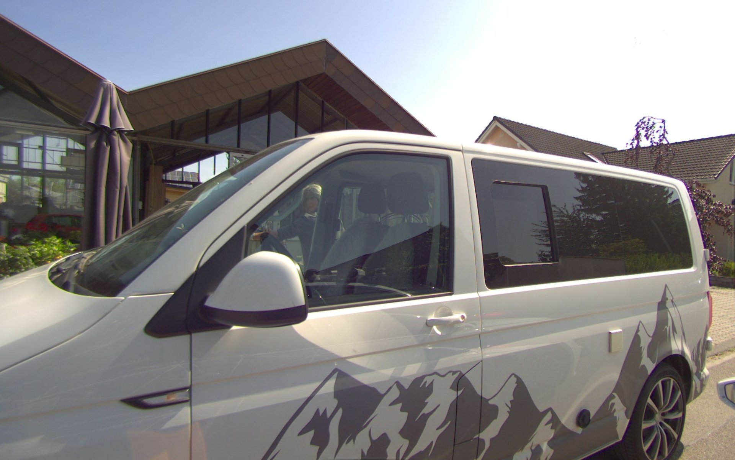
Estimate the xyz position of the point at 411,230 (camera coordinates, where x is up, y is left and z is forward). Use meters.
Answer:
(0.01, -0.19, 1.79)

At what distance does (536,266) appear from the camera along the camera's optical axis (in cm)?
188

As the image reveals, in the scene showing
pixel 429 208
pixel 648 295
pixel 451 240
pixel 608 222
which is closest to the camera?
pixel 451 240

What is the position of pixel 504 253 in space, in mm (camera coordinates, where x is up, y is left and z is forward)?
(-92, -618, 1731)

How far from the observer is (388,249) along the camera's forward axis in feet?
6.38

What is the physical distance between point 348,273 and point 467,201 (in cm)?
117

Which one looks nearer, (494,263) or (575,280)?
(494,263)

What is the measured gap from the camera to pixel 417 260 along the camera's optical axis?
5.47ft

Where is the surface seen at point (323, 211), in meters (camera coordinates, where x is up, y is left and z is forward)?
(0.17, 0.37, 3.01)

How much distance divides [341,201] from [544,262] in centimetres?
111

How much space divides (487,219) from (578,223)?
0.95 meters

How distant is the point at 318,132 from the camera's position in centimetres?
120

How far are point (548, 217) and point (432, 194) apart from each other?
0.67m

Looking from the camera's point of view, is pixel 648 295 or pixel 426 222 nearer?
pixel 426 222

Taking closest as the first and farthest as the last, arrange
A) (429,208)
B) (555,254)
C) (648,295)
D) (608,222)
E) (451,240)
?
(451,240) → (429,208) → (555,254) → (608,222) → (648,295)

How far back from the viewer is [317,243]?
2.96 metres

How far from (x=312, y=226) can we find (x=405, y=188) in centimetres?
149

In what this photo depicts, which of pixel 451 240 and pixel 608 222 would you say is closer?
pixel 451 240

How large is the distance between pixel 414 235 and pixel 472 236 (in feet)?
1.03

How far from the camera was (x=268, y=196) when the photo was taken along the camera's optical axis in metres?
1.34

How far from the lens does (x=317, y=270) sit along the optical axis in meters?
2.86

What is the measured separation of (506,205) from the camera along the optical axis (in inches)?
69.3

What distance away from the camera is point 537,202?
1925 mm
